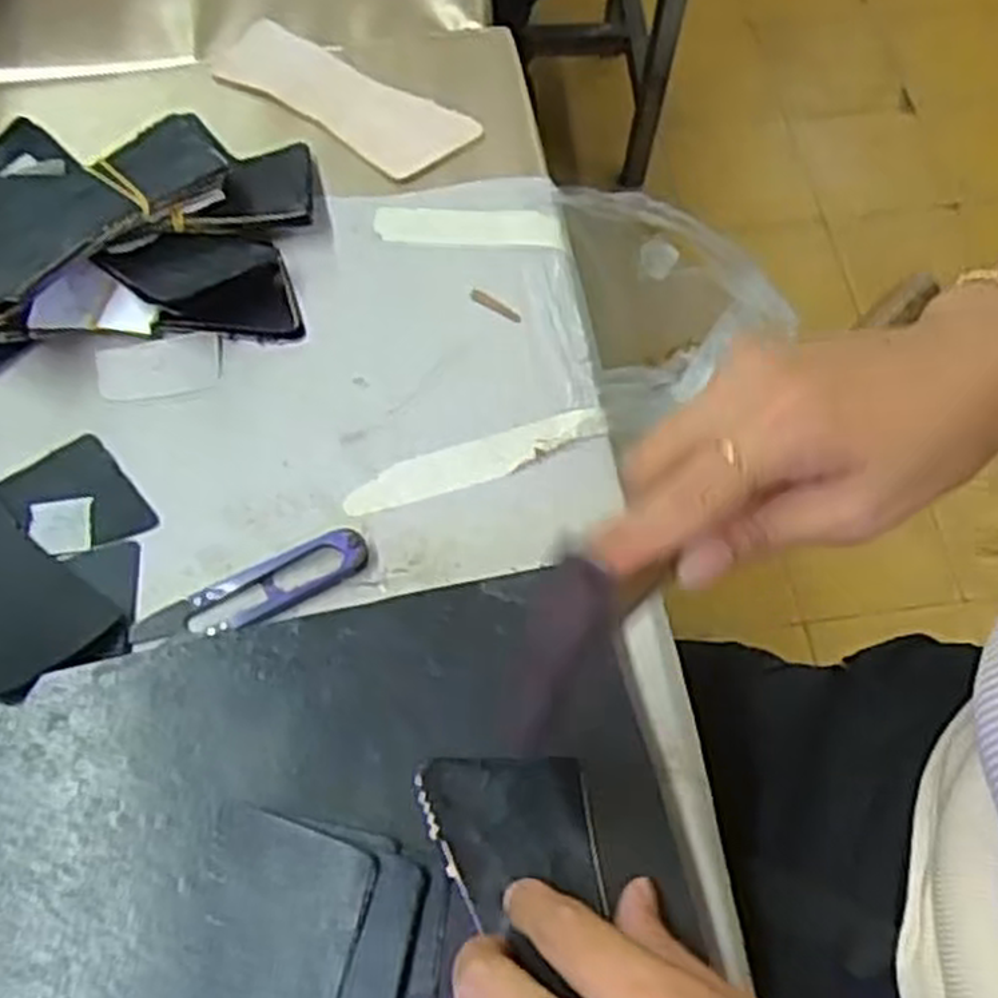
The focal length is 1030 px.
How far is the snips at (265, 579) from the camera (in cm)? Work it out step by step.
Endpoints: (132, 646), (366, 540)
True span ≈ 9.9 cm
Span in pixels = √((366 - 132)² + (646 - 540)²) = 257 px
Distance from the camera = focal length × true span / span in pixels = 1030 × 9.9 / 257 = 39.7 cm
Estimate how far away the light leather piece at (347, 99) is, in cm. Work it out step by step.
Endpoints: (222, 49), (449, 158)
True span ≈ 12.3 cm
Span in pixels = √((449 - 222)² + (158 - 49)²) = 252 px
Distance from the camera = focal length × true span / span in pixels = 1030 × 12.3 / 252 = 50.3 cm
